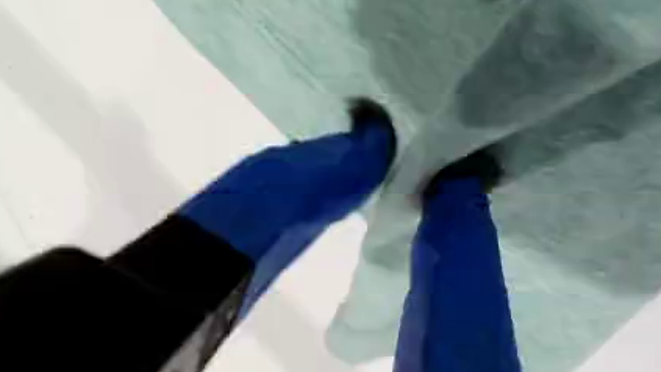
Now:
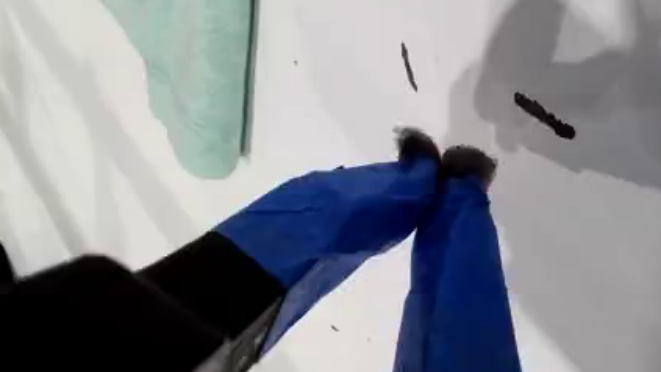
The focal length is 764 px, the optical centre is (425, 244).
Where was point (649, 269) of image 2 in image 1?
out of view
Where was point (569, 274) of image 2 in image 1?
out of view
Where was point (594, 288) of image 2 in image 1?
out of view
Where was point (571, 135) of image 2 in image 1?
out of view
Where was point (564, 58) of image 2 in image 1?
out of view
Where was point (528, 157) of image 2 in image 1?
out of view
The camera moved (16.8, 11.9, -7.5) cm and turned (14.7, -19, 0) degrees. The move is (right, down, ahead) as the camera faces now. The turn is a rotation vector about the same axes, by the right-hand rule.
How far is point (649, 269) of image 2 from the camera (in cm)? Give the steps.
Same point in image 1: out of view, so can't triangulate
Depth by eye ≈ 16.0 cm
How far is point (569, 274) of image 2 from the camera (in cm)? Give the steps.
Same point in image 1: out of view, so can't triangulate
Depth by eye ≈ 17.8 cm
